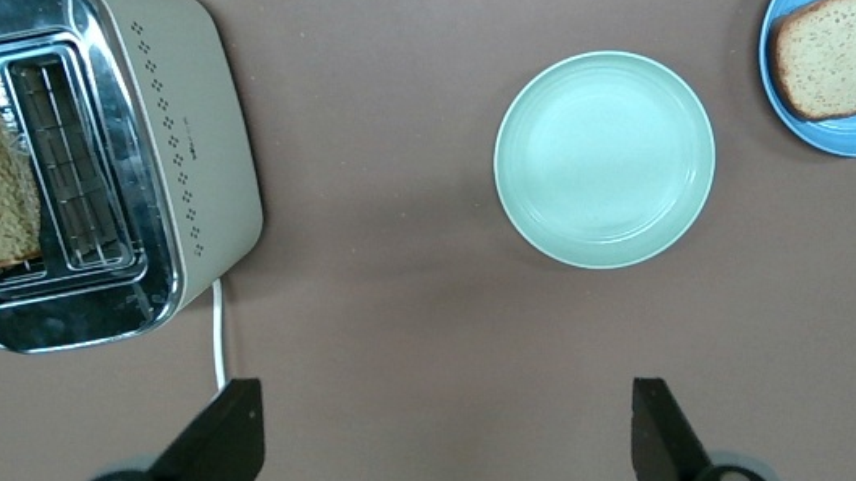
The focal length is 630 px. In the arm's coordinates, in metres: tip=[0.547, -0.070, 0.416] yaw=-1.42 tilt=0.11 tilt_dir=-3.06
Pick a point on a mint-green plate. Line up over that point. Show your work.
Mint-green plate: pixel (604, 161)
Where the gripper would land: (481, 133)
Offset right in the image ≈ 0.113 m
Offset up in the image ≈ -0.027 m
Image right, in the arm's axes = (cos(yaw), sin(yaw)) = (cos(-1.42), sin(-1.42)) = (0.150, -0.989)
Image up, in the arm's axes = (-sin(yaw), cos(yaw)) = (0.989, 0.150)
Move = offset right × image right + offset up × image up = 0.113 × (0.150, -0.989) + (-0.027) × (0.989, 0.150) = (-0.010, -0.116) m
New position = tip + move = (0.547, -0.070) + (-0.010, -0.116) = (0.537, -0.186) m
Distance to move = √((-0.010)² + (-0.116)²) = 0.116 m
Lined up before the move (within 0.02 m)? 0.116 ≥ 0.02, so no
